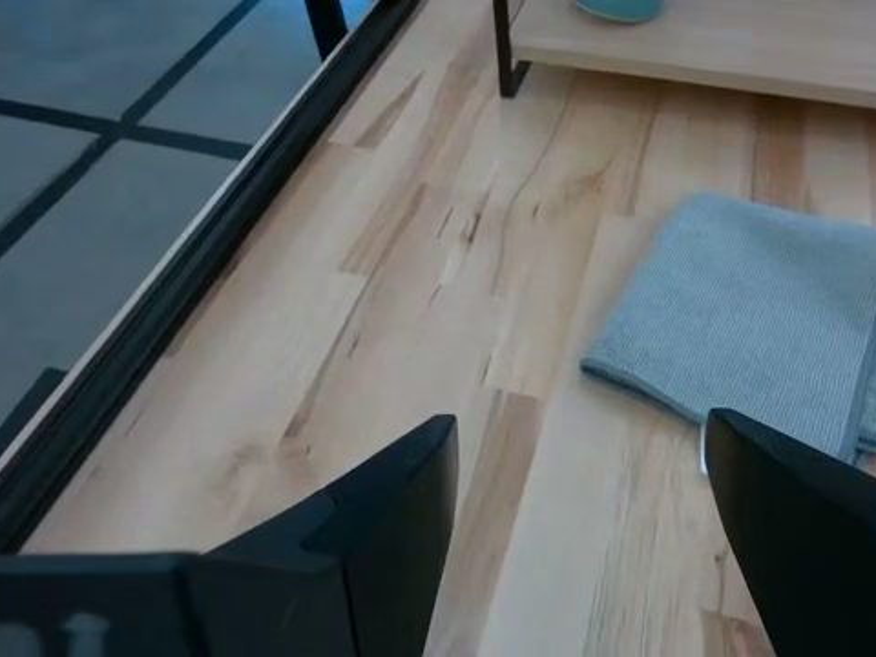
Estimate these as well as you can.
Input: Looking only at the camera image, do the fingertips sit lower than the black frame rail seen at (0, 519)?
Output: No
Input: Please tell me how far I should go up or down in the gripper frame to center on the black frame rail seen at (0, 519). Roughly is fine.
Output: 12 centimetres down
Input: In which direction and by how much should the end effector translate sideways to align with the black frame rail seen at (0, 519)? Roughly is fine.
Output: 26 centimetres to the left
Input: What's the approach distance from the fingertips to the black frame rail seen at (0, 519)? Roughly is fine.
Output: About 13 centimetres
